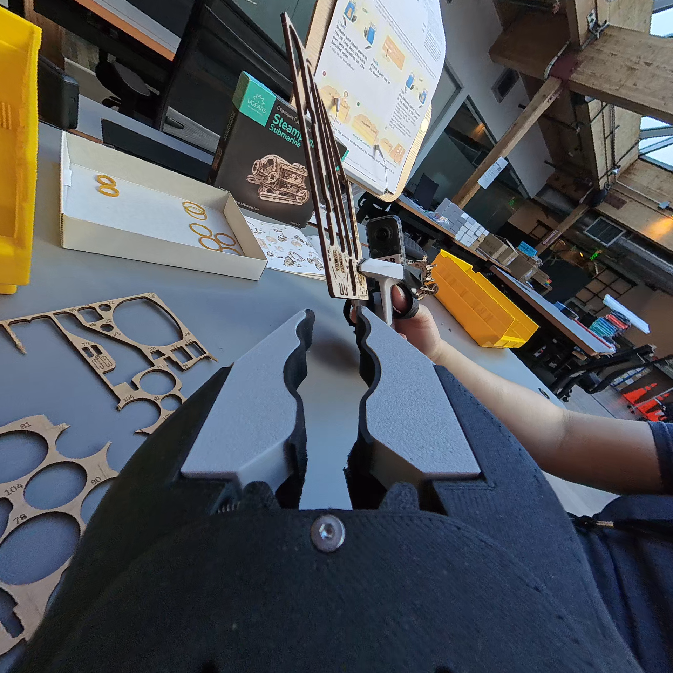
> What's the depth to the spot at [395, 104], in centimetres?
59.2
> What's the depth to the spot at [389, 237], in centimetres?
35.9
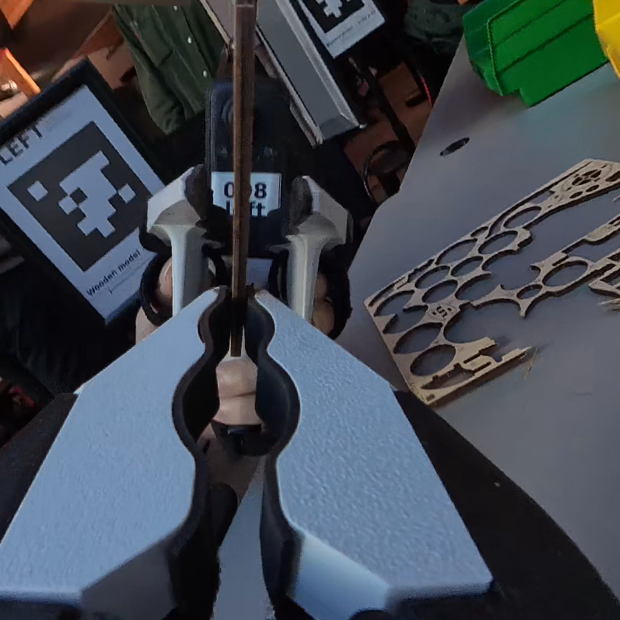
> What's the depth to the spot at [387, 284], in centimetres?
43.3
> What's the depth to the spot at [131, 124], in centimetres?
74.5
